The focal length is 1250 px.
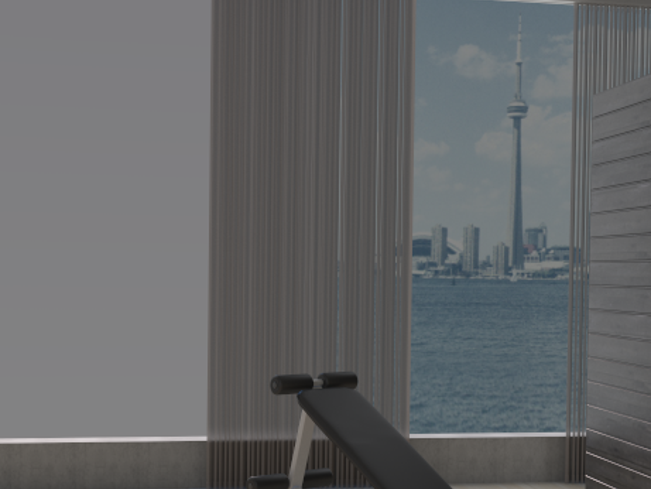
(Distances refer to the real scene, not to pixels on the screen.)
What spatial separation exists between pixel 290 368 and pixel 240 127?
132 cm

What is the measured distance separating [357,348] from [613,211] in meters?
1.60

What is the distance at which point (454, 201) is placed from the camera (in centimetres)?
3703

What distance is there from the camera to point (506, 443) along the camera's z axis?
23.2ft

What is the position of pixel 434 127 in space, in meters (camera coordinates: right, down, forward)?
(3.24, -3.44, 37.30)

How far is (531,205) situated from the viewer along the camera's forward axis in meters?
36.2

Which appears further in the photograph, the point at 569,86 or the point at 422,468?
the point at 569,86

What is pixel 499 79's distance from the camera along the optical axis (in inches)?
1442

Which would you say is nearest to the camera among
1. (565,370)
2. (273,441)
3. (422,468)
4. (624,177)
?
(422,468)

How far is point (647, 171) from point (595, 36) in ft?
4.86

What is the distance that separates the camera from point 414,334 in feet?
123

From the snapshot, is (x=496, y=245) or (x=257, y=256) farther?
(x=496, y=245)

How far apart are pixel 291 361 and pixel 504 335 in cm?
3009

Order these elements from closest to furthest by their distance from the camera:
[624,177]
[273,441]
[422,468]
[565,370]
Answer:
[422,468]
[624,177]
[273,441]
[565,370]

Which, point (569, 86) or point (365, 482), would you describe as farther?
point (569, 86)

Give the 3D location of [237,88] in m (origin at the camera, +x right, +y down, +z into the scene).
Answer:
(-0.47, -0.84, 6.82)

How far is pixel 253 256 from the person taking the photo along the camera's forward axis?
6.82 metres

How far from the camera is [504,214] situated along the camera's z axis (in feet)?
120

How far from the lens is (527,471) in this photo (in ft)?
23.2

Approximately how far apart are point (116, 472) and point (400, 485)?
7.77 ft

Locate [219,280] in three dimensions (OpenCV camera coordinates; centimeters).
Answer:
(-57, 20, 677)

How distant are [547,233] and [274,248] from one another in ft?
98.3

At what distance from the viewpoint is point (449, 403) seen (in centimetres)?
3689
